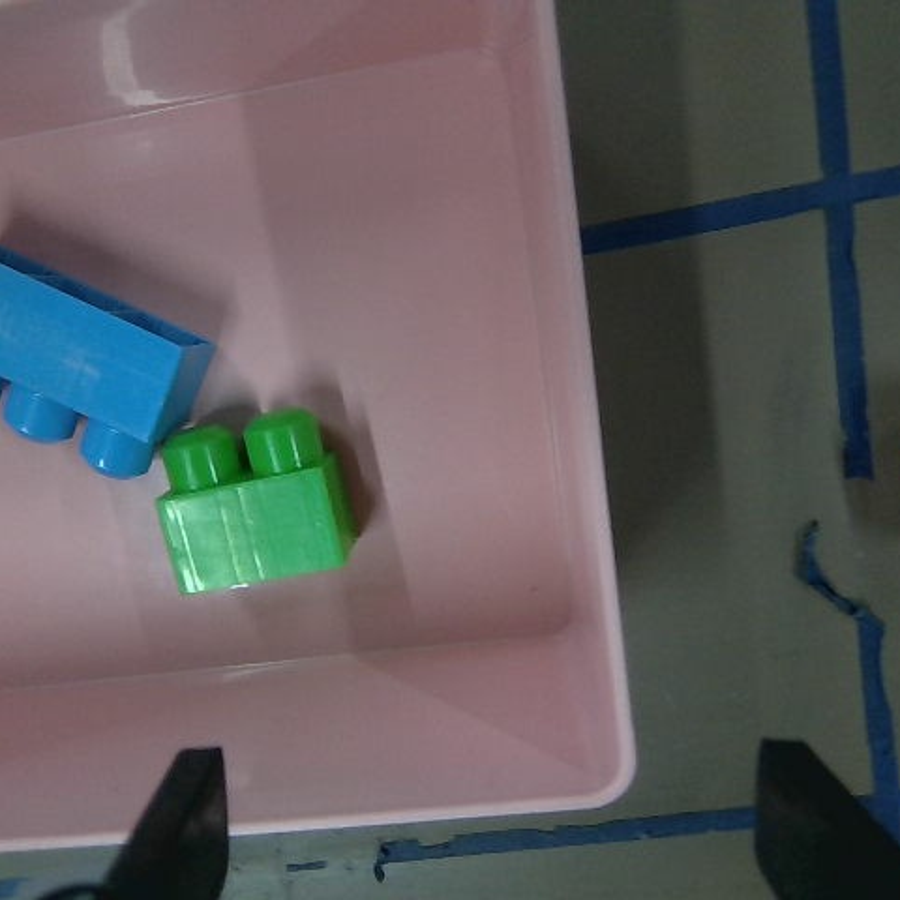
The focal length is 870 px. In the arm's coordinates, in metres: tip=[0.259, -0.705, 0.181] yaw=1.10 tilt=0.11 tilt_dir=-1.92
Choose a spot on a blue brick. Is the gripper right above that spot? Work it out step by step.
Blue brick: at (2, 319)
Going straight down, the gripper lands at: (502, 540)
Gap right in the picture ≈ -0.172 m
Gap up in the picture ≈ 0.089 m
Picture right, in the arm's axes = (cos(yaw), sin(yaw)) = (cos(1.10), sin(1.10)) = (0.454, 0.891)
Picture up, in the arm's axes = (-sin(yaw), cos(yaw)) = (-0.891, 0.454)
Move = gap right × picture right + gap up × picture up = -0.172 × (0.454, 0.891) + 0.089 × (-0.891, 0.454) = (-0.157, -0.113) m
Goal = tip + move = (0.259, -0.705) + (-0.157, -0.113) = (0.102, -0.818) m
Length of the move = √((-0.157)² + (-0.113)²) = 0.193 m
Lined up (within 0.02 m)? 0.193 ≥ 0.02, so no
